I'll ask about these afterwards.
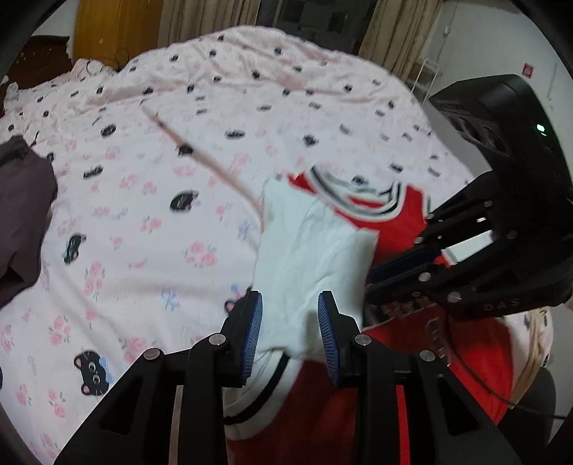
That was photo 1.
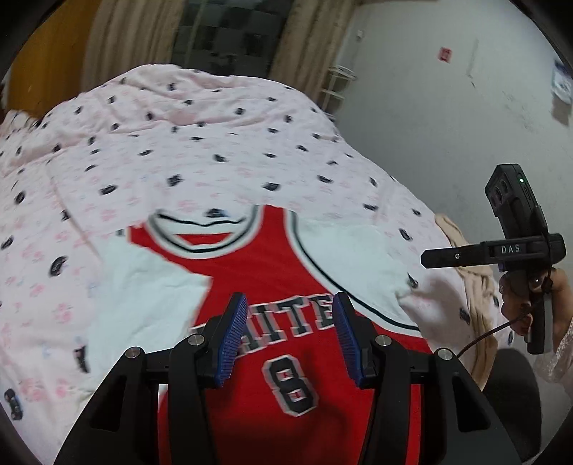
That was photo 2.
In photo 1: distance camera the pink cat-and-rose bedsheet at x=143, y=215 17.7 cm.
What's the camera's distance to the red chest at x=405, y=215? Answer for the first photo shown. 24.6 cm.
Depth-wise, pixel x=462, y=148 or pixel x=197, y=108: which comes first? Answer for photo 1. Pixel x=197, y=108.
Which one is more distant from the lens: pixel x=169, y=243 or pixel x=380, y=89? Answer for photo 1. Pixel x=380, y=89.
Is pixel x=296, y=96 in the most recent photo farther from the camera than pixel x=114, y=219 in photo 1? Yes.
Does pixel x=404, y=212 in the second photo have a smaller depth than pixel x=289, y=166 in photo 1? No.
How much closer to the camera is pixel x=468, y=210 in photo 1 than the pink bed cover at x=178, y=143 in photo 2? 32.2 cm.
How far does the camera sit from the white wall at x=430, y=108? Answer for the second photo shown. 107.9 cm.
